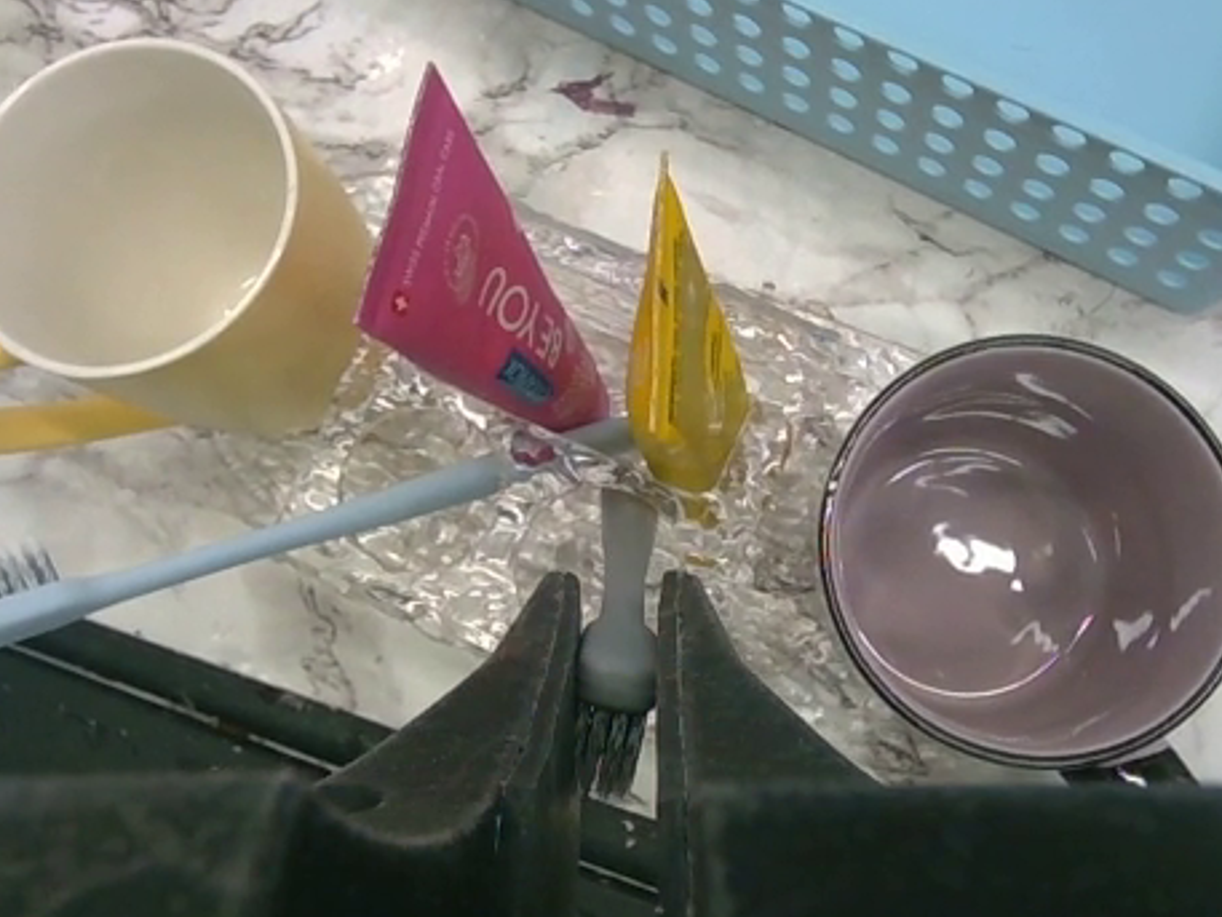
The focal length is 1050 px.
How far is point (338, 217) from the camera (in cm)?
24.9
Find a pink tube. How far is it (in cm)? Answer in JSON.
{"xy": [461, 298], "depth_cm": 19.3}
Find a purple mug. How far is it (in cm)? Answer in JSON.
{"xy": [1036, 525], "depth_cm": 29.5}
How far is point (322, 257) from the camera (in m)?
0.242
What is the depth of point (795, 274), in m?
0.324
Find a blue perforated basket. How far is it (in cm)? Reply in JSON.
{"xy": [1151, 44], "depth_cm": 32.5}
